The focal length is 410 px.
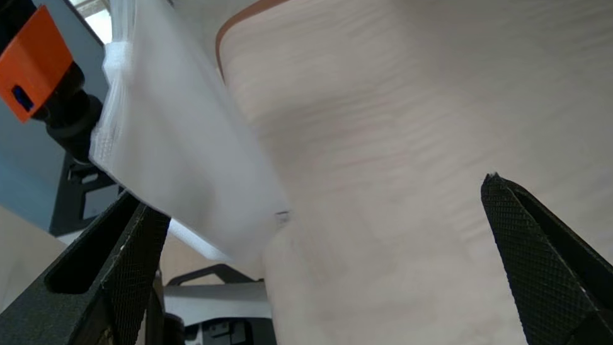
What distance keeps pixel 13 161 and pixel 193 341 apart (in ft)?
2.005

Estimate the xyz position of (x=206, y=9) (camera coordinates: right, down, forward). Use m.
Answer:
(-0.526, -0.855, 2.169)

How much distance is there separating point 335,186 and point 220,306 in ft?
2.115

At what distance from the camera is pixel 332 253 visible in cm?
25.4

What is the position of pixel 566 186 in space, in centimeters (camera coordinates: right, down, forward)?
(15.5, 0.8, 24.4)

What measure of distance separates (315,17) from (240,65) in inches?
3.59

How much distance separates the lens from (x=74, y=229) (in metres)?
0.556

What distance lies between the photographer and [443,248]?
0.237 metres

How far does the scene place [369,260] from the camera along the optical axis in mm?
244

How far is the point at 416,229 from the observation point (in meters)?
0.250

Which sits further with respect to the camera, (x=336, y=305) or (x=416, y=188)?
(x=416, y=188)

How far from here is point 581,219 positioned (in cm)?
22.8

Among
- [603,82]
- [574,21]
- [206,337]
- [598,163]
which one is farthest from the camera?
[206,337]

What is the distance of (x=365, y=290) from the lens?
9.17 inches

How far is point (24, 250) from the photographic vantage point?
329mm

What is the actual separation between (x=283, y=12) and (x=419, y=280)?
33.2 centimetres

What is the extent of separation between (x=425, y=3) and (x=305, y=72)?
0.131m

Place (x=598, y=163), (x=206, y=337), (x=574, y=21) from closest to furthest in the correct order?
(x=598, y=163) < (x=574, y=21) < (x=206, y=337)

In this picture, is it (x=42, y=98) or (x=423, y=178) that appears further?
(x=42, y=98)

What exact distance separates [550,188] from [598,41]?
14.0cm

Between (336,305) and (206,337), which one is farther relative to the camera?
(206,337)

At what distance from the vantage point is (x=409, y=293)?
225mm

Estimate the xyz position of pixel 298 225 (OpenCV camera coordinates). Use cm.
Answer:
(-0.6, 3.6, 27.5)
